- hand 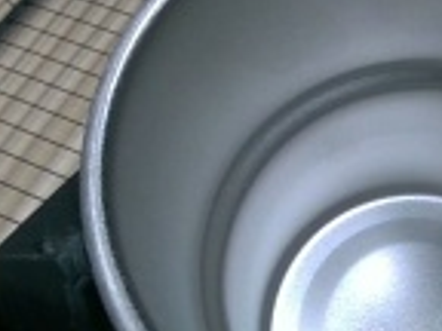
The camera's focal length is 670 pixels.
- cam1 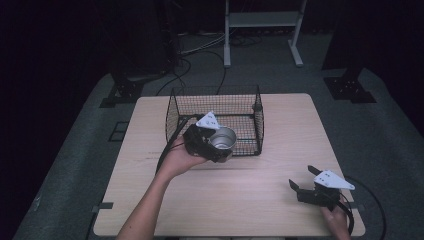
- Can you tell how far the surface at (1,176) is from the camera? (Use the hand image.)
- approximately 34.3 centimeters
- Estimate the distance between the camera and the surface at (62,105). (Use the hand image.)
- approximately 35.4 centimeters
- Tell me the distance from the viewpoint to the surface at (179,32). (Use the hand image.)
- approximately 7.4 centimeters
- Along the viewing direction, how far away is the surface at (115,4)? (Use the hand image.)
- approximately 37.6 centimeters
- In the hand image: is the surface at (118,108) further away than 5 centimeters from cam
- yes
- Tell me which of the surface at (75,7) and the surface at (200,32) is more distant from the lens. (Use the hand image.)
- the surface at (75,7)
